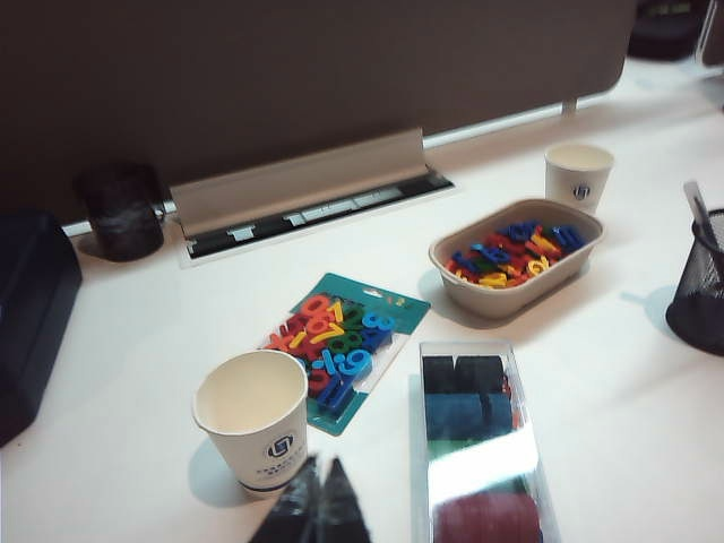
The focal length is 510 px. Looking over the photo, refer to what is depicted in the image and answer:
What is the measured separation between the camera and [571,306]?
51.1cm

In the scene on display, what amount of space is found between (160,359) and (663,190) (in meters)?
0.643

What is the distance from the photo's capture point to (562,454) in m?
0.380

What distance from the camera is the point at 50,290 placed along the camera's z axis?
0.512 m

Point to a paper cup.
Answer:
(257, 422)

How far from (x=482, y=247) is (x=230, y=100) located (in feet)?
1.234

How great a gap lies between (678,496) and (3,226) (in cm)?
64.8

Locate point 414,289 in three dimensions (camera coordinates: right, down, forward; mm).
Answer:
(46, 17, 549)

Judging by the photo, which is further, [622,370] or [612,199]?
[612,199]

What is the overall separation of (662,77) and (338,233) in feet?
2.669

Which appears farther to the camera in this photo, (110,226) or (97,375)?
(110,226)

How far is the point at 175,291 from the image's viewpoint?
1.897 feet

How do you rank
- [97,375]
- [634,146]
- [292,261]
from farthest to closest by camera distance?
[634,146] > [292,261] > [97,375]

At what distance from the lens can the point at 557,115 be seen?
3.005ft

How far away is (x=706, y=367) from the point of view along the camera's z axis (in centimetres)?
43.5

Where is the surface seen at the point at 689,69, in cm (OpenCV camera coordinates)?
(65.7, -42.1, 106.5)

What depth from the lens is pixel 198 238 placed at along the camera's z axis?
26.32 inches

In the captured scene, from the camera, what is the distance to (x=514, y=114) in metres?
0.869
